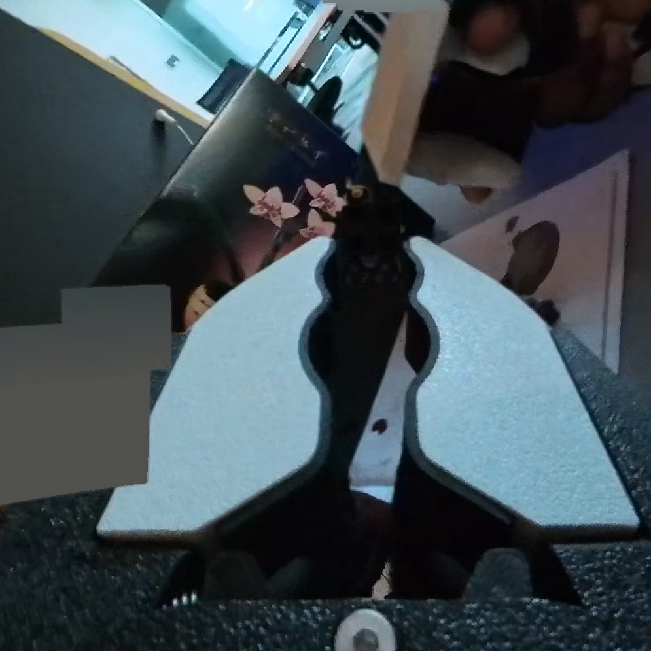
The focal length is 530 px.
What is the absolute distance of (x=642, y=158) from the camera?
0.27 m

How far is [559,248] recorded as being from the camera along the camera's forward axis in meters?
0.29

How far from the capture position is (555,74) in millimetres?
183

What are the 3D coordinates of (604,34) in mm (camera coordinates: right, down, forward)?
(103, -109, 179)

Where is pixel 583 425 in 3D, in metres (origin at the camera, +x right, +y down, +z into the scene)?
(0.037, 0.014, 0.075)

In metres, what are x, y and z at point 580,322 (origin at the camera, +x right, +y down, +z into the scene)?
(0.125, -0.003, 0.250)

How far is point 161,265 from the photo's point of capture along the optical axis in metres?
0.31

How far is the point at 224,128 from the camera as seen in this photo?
0.34m

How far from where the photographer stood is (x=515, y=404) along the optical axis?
79 millimetres

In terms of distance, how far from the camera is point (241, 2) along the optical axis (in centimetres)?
459.3

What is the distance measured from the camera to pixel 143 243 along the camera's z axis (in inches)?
11.92

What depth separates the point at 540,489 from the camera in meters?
0.07
